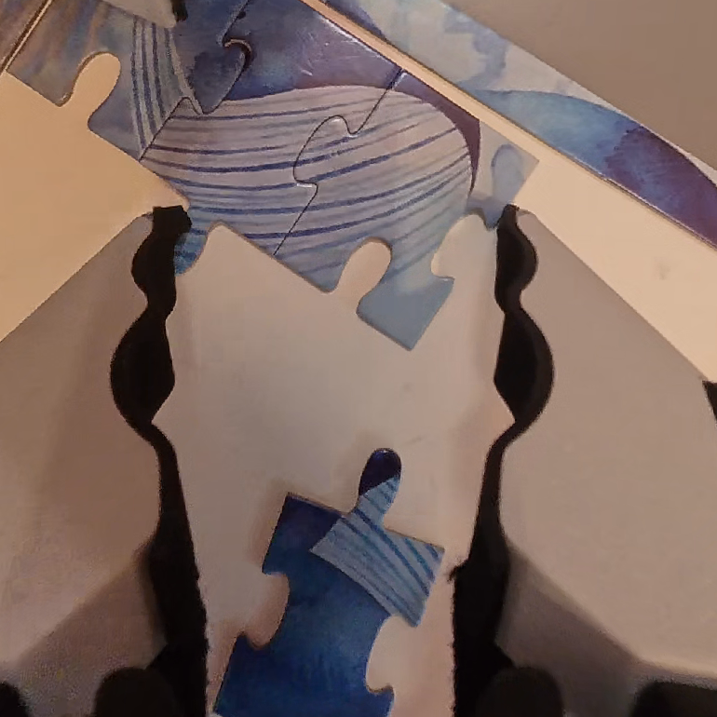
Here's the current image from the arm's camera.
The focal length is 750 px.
Prompt: How far is the spot at x=345, y=456 from where the picture was taken in m?
Response: 0.158

Prompt: If you measured straight from the puzzle tray at x=652, y=263 to the spot at x=253, y=292 with a ruler, what would you get in m?
Response: 0.082

Prompt: Am I right that the puzzle tray at x=652, y=263 is closer to the camera than the spot at x=168, y=508, or not? Reply YES or NO.
Response: NO

